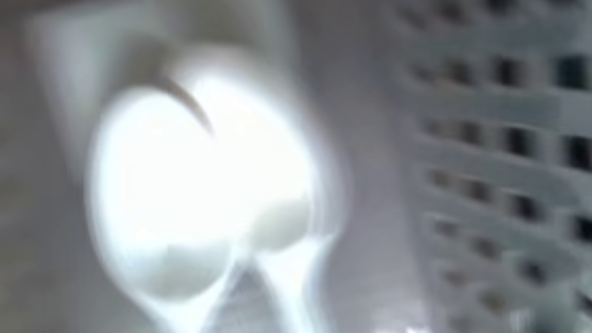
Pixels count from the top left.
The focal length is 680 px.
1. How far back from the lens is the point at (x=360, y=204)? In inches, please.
It's roughly 7.9 inches from the lens.
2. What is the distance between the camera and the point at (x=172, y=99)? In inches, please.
I'd say 7.3 inches.
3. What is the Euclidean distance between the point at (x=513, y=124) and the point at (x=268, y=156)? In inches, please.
Best guess: 2.7 inches.
